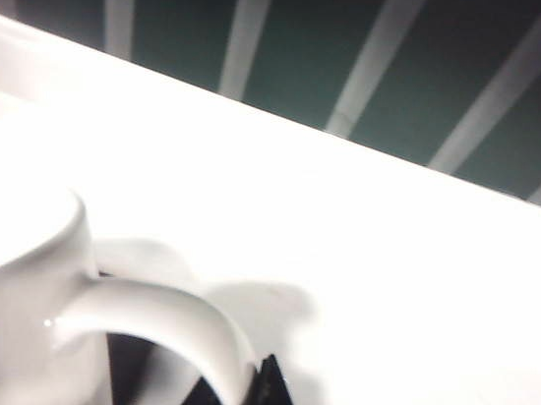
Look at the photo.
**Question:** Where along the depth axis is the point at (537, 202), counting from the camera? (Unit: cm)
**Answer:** Estimated at 32 cm.

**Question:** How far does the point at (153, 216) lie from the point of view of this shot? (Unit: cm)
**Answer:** 30 cm or so.

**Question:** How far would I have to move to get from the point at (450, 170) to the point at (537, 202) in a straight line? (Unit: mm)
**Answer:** I'd say 72 mm.

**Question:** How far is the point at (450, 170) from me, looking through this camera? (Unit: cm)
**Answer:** Its depth is about 31 cm.

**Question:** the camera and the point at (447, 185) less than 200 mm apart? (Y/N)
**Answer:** N

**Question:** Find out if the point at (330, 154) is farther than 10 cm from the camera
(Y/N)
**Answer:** Y

